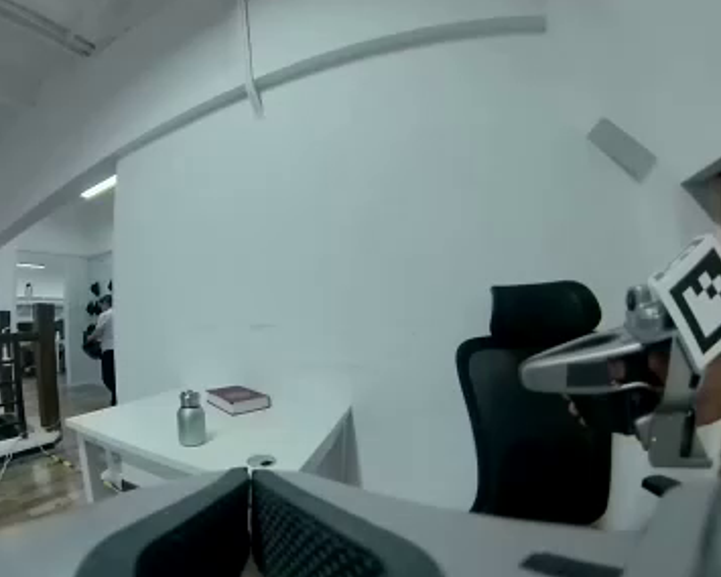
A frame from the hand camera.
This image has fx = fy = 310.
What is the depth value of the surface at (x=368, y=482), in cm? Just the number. 106.7
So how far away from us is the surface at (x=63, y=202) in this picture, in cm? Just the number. 174.4
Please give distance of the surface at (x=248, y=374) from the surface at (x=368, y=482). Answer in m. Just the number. 0.646
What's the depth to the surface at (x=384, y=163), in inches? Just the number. 45.8
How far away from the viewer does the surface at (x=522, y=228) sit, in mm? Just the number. 1068
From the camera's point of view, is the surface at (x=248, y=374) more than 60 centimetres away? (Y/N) Y
